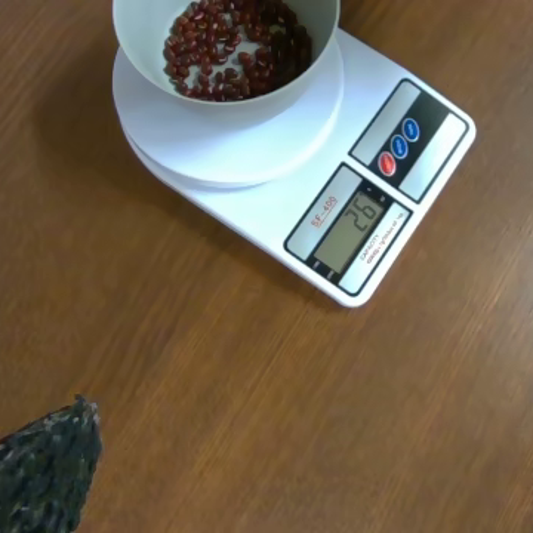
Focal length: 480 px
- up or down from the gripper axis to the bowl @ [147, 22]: Up
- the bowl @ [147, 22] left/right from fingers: Left: 105 mm
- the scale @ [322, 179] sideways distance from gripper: Left: 5 mm
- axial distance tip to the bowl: 237 mm
